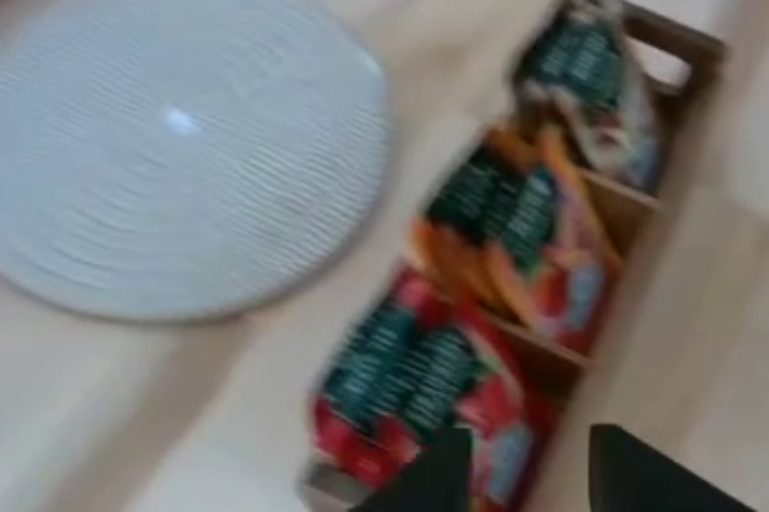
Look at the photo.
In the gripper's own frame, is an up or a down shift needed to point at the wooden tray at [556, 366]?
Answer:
down
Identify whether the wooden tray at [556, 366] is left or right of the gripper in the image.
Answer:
right
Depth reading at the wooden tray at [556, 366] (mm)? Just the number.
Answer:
252
